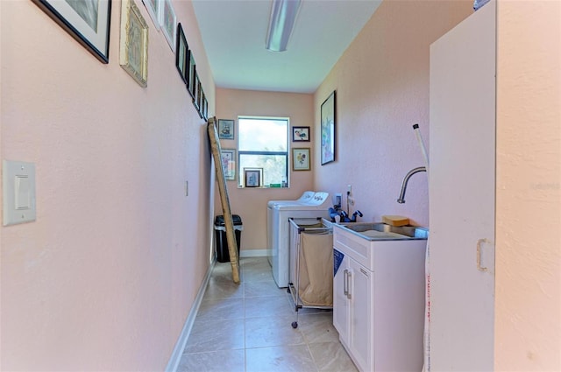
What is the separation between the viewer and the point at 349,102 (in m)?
2.81

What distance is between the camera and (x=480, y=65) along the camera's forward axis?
31.1 inches

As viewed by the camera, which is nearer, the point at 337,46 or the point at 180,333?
the point at 180,333

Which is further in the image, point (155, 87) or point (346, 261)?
point (346, 261)

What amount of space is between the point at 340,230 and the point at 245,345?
1.10 meters

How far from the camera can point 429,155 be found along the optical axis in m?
1.04

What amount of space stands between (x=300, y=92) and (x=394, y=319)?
3.64 m

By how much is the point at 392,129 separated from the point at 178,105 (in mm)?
1583

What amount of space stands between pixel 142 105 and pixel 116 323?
0.86 m

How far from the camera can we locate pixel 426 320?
119 cm

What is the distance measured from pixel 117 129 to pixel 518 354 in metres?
1.40

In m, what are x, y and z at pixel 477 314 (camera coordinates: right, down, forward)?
(0.62, 0.40, 0.80)

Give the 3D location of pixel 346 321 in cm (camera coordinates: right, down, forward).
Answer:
(45, 93, 173)

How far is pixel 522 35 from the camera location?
70 cm

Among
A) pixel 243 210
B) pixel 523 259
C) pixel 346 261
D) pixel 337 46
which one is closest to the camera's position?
pixel 523 259

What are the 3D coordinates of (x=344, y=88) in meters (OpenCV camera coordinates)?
(0.74, -1.12, 2.93)

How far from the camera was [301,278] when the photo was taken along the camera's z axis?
2371 mm

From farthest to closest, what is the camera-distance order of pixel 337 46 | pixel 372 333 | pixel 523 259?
1. pixel 337 46
2. pixel 372 333
3. pixel 523 259

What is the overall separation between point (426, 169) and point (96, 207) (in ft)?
4.48

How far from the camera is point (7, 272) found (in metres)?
0.47

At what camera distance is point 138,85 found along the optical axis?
1.06 metres

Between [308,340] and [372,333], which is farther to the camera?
[308,340]

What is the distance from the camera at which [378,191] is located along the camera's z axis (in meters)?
2.17
